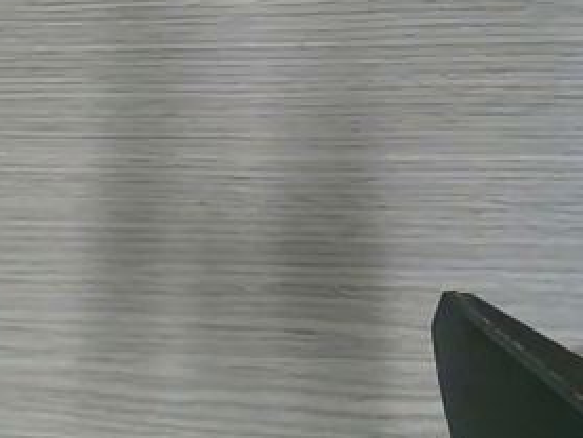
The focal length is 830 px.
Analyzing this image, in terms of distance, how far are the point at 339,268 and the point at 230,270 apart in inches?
1.20

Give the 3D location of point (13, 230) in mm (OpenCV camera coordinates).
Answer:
(-81, 3, 234)

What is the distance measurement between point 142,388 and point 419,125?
10.7 centimetres

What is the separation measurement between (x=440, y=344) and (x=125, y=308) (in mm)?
111

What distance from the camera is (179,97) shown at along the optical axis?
23.0 cm

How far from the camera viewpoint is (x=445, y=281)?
0.751 feet

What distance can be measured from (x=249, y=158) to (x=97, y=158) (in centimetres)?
4.3

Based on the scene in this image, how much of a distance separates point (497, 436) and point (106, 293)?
141 mm

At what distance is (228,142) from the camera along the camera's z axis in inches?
9.06

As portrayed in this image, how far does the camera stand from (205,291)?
232mm

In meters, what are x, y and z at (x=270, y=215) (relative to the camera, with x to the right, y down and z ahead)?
(-0.006, -0.001, 0.230)

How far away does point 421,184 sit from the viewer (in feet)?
0.749

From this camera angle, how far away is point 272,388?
0.763ft

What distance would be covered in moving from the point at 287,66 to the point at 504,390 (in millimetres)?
133

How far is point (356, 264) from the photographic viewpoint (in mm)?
230

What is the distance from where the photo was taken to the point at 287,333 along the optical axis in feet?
0.760

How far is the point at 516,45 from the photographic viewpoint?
22.6cm

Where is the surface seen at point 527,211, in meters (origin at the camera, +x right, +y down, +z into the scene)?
(0.063, -0.002, 0.227)
